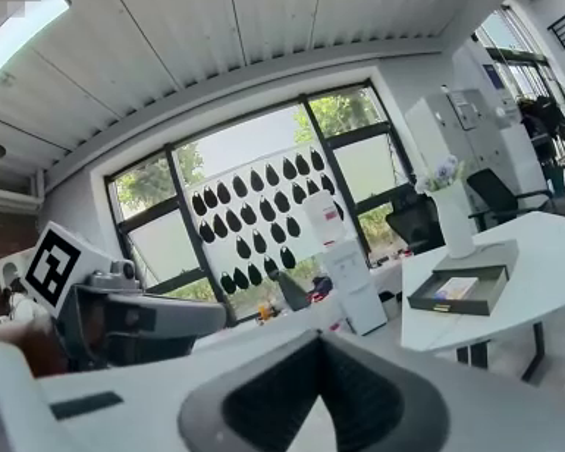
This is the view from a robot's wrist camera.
Give me the range from the camera to the spot at (x=270, y=228). Report lengths in m. Answer: 2.49
At what distance from the camera does the spot at (x=176, y=263) appear? Report lengths in m. Answer: 2.50
is the spot at (x=461, y=354) more distant from the lens than the spot at (x=263, y=85) Answer: no
How far away does the spot at (x=363, y=148) sit from the point where this was shot? Report lengths in m. Answer: 2.49
the depth at the spot at (x=495, y=263)? Report lengths in m. Answer: 0.42
Guess how far the spot at (x=168, y=179) is from the lens. Report lengths in m. Answer: 2.52
